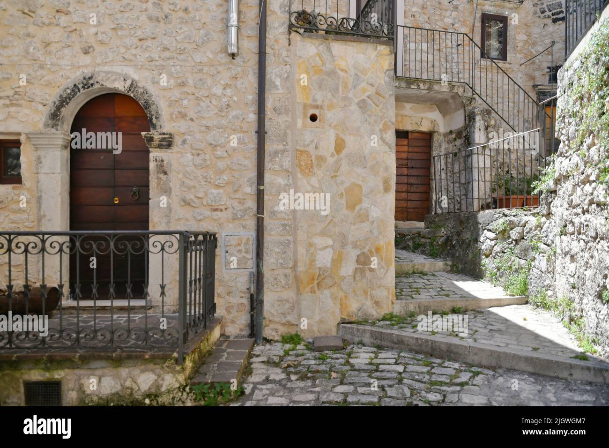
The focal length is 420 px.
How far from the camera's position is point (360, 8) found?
22.4 feet

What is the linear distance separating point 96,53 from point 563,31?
1067 cm

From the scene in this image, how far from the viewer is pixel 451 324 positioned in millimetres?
4766

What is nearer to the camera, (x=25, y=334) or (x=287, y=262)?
(x=25, y=334)

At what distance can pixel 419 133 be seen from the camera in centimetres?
947

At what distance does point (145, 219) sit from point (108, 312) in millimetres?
1159

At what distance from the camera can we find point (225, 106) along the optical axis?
488cm

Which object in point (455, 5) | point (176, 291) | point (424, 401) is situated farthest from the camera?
point (455, 5)

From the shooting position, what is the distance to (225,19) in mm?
4883

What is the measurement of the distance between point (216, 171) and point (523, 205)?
187 inches

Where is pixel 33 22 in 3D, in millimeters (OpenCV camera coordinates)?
(-3135, -2337, 4816)

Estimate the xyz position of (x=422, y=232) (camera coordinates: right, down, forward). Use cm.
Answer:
(227, 17, 797)

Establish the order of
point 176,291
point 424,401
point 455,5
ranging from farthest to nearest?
point 455,5 → point 176,291 → point 424,401

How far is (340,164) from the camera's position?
4977mm

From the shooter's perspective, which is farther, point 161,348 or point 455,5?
point 455,5

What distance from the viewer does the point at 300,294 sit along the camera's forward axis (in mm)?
4875

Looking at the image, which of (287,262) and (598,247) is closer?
(598,247)

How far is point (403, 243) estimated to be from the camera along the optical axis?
8.30m

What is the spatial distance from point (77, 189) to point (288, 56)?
3029 mm

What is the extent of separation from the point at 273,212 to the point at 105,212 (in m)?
2.07

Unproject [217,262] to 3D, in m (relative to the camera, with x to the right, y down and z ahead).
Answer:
(-1.02, 0.45, 4.87)

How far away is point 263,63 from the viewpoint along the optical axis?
4828mm

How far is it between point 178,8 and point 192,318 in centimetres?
360
